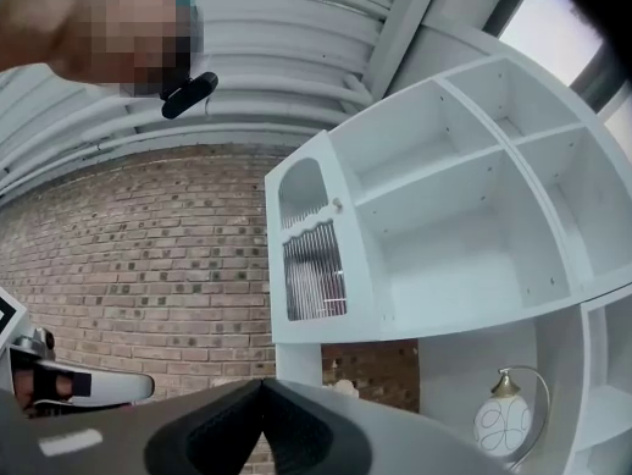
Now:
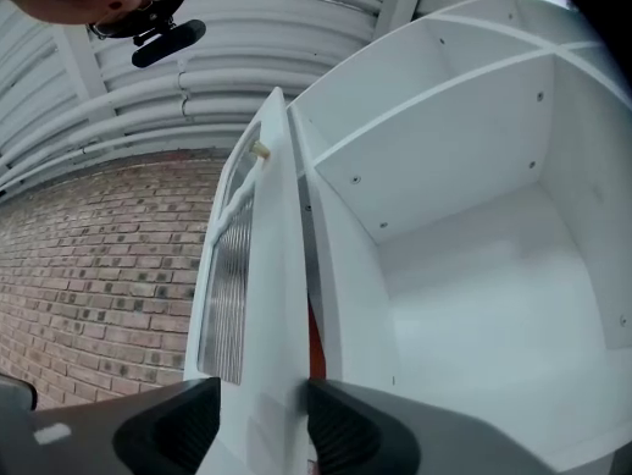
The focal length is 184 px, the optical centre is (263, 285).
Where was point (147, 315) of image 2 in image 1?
[206, 296]
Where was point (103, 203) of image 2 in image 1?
[134, 199]
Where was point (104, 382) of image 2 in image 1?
[174, 355]
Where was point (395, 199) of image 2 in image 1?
[394, 219]
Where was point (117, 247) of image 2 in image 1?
[163, 240]
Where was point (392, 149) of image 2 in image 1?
[396, 199]
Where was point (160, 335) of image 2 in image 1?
[220, 310]
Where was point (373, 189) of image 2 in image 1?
[383, 215]
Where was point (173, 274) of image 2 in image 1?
[223, 261]
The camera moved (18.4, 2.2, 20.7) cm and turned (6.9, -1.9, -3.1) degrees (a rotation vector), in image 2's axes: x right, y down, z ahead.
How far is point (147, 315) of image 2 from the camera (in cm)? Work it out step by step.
Match in image 1: (206, 296)
Lens distortion: too large to triangulate
Depth by eye ≈ 59.2 cm
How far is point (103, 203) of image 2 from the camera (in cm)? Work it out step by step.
Match in image 1: (134, 199)
Lens distortion: too large to triangulate
Depth by eye ≈ 79.4 cm
